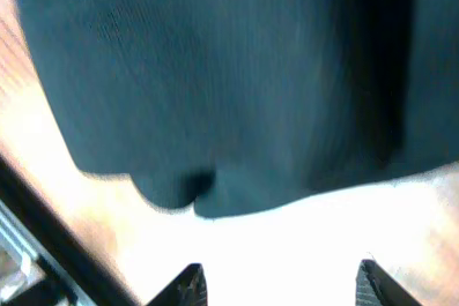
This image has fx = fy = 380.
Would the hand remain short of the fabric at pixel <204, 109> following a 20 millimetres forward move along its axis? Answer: Yep
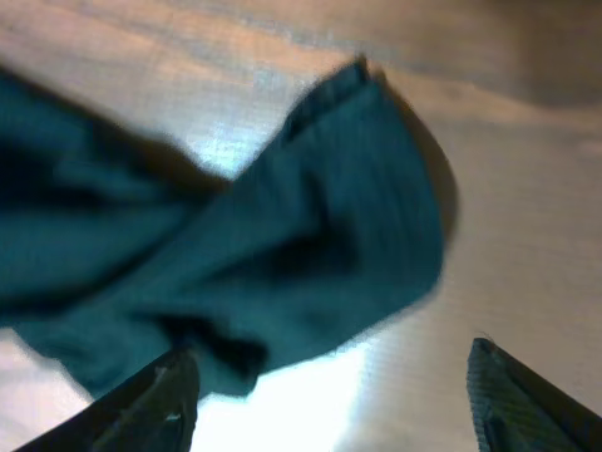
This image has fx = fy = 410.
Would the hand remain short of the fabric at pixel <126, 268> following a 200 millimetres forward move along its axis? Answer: Nope
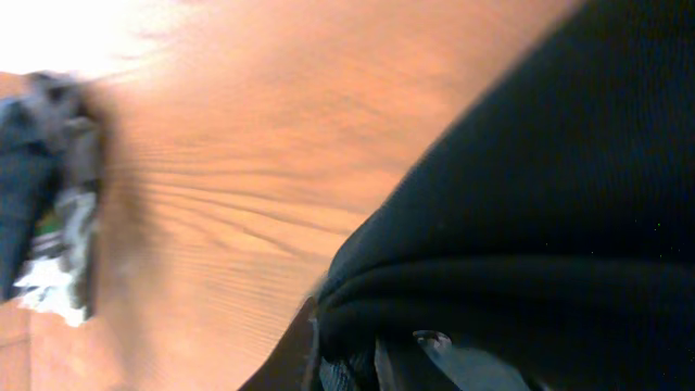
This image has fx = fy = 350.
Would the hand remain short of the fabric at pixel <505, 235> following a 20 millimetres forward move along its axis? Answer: Yep
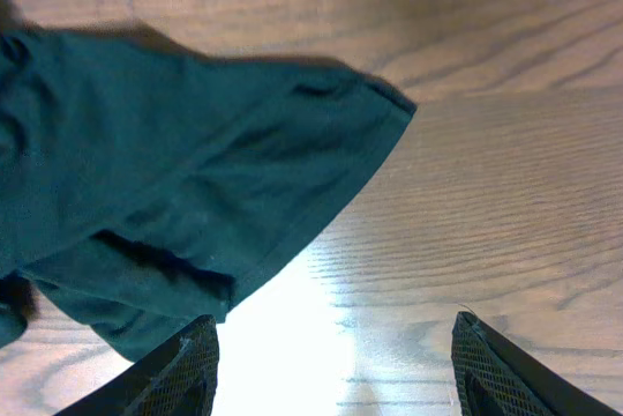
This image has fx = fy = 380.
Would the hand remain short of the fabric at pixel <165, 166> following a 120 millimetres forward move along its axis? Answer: Yep
